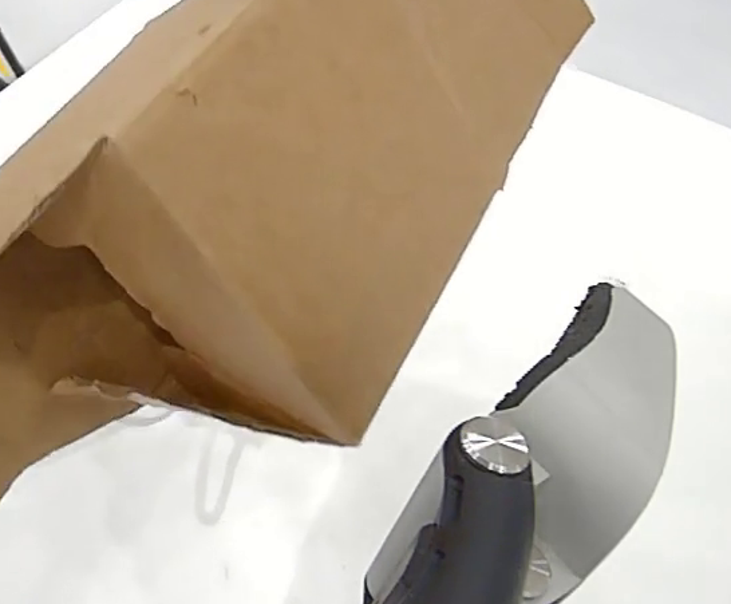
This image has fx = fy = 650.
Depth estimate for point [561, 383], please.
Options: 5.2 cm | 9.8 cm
9.8 cm
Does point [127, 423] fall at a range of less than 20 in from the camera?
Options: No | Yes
Yes
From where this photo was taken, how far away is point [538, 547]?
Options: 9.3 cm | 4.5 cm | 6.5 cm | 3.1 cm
9.3 cm
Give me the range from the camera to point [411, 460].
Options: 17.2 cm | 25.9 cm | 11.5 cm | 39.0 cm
39.0 cm
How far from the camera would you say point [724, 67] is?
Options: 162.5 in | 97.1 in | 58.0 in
58.0 in
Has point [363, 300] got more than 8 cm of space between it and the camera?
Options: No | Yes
Yes
